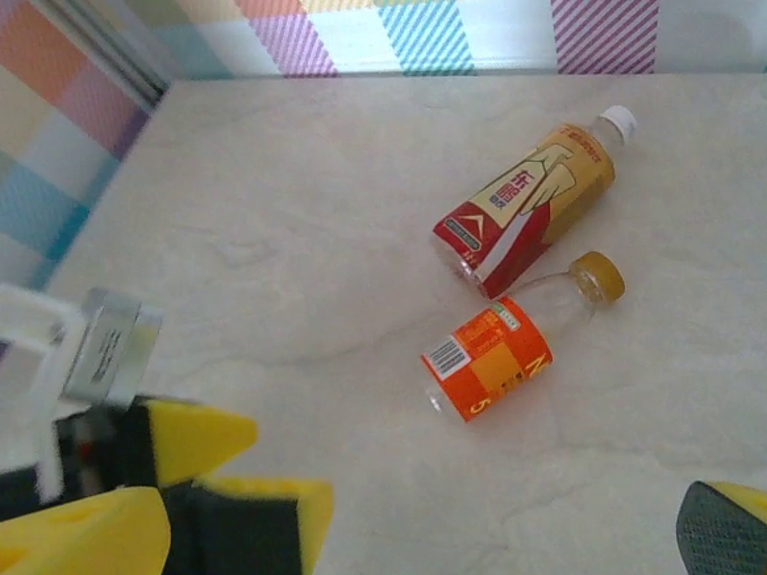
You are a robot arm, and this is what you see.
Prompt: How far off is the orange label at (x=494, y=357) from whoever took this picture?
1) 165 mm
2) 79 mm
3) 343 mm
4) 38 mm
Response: 3) 343 mm

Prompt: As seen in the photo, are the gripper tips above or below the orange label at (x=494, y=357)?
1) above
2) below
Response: 2) below

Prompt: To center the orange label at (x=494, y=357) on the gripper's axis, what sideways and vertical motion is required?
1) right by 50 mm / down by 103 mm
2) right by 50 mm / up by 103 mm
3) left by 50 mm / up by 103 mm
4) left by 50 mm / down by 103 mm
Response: 1) right by 50 mm / down by 103 mm

